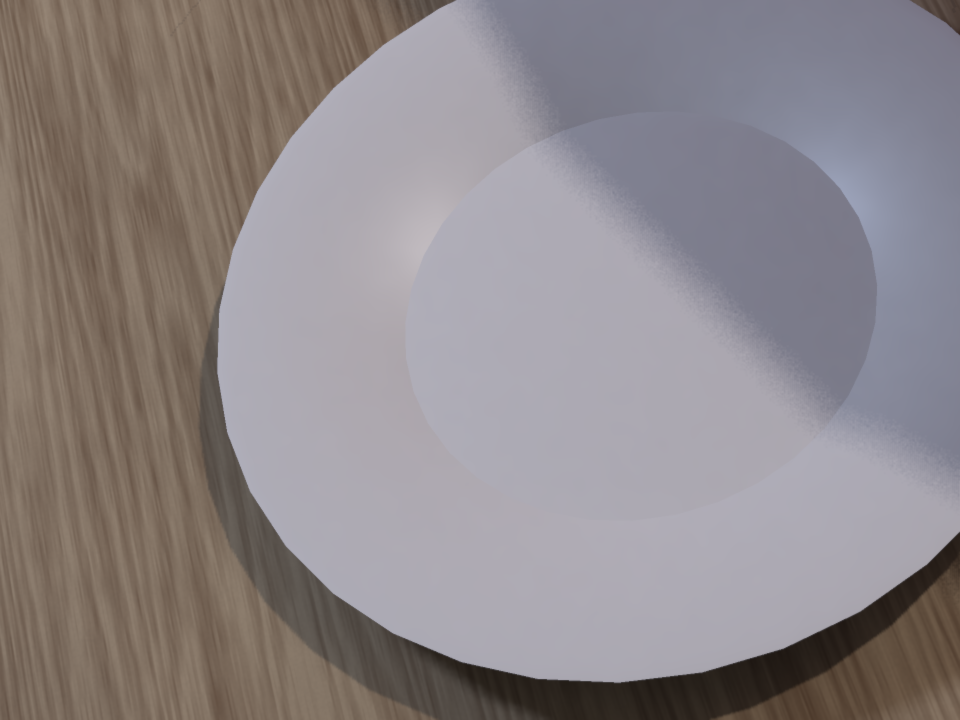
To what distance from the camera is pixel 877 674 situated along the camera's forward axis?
392 millimetres

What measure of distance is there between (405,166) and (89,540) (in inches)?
4.24

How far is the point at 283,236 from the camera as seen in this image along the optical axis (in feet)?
1.505

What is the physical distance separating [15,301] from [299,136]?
0.258 feet

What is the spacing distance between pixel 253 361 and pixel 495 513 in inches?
2.52

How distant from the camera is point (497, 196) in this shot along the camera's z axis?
463 millimetres

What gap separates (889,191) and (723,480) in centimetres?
7.3

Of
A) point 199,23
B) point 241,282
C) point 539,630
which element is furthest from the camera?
point 199,23

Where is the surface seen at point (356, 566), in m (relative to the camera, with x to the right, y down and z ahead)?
(-0.025, 0.041, 0.413)

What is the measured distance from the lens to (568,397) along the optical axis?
1.420ft

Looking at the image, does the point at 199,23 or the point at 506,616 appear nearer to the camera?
the point at 506,616

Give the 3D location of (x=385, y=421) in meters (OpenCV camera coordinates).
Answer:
(-0.020, 0.013, 0.436)

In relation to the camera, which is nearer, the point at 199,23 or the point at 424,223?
the point at 424,223

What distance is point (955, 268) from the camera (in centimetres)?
41.9

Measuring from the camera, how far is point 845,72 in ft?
1.473

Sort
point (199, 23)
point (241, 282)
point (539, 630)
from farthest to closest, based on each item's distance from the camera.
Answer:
point (199, 23) > point (241, 282) > point (539, 630)

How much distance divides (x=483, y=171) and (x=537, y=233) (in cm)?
2.2

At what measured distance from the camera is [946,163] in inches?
16.97

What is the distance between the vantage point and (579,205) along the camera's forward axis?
45.7 cm

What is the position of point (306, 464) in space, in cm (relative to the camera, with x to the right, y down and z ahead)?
(-3.6, 2.2, 42.9)

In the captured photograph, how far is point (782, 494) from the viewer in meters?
0.407

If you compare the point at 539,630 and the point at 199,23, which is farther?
the point at 199,23

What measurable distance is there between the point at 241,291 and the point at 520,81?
0.080m
